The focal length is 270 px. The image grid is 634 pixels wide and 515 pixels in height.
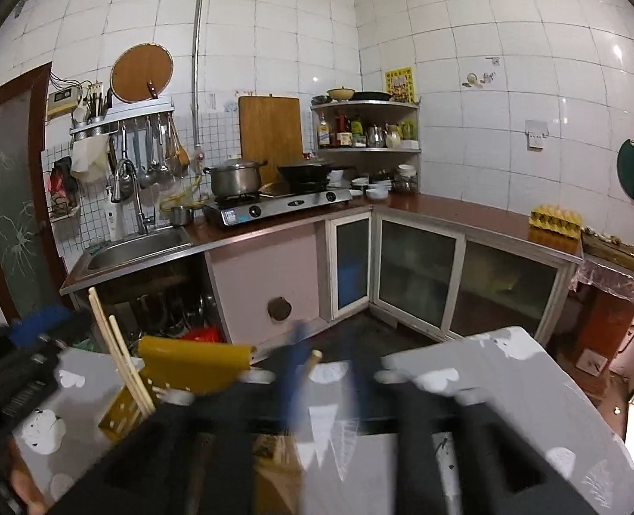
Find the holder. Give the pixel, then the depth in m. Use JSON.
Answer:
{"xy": [184, 366], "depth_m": 0.180}

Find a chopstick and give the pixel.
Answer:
[310, 362]

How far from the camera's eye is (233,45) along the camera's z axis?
1.185m

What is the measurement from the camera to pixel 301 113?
5.339 feet

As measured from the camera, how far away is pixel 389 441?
0.791 feet

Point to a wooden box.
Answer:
(278,478)

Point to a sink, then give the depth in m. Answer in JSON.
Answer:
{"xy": [140, 246], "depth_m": 0.984}

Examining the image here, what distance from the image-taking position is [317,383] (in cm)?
32.9

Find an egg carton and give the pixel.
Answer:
(556,220)

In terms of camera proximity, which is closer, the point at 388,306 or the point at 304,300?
the point at 304,300

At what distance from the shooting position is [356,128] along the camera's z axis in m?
1.666

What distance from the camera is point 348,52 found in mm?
1683

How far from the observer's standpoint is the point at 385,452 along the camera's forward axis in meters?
0.228

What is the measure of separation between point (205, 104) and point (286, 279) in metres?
1.099

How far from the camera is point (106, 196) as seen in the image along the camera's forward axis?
1054mm

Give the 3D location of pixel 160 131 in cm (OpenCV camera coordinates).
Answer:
(-82.4, -65.8, 110.0)

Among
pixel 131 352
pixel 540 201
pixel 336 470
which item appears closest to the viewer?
pixel 336 470

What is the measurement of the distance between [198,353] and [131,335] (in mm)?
1411

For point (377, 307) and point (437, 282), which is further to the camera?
point (377, 307)

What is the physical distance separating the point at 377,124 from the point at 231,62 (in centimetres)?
110.1

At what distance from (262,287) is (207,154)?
82.8cm

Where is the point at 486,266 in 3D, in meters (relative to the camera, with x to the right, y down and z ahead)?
(0.754, 0.042, 1.014)
